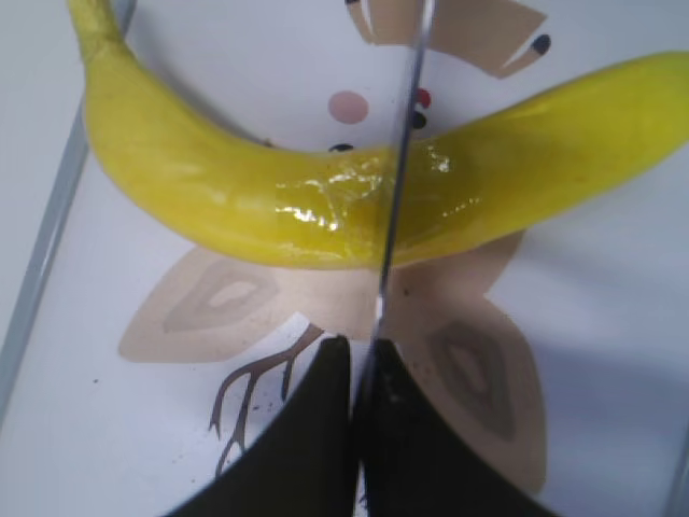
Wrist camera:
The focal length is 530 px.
Operator: depth of the banana at column 214, row 195
Use inches. Number only.
Robot: 5.6
Operator: distance camera the blade at column 399, row 162
Use inches. Number only.
Robot: 5.3
Operator: Any idea how far the banana at column 214, row 195 is from the surface at column 113, row 485? Use inches. Number only.
Robot: 4.2
Operator: Depth estimate for the surface at column 430, row 155, please. Use inches. Number only.
Robot: 5.4
Operator: How much distance separates the camera from the surface at column 113, row 485? Use inches. Number only.
Robot: 6.9
Operator: If I'm looking through this camera, how far away is the surface at column 152, row 334? Use inches. Number only.
Robot: 6.9
Operator: depth from camera for the surface at column 80, row 399
Use inches. Number only.
Robot: 7.0
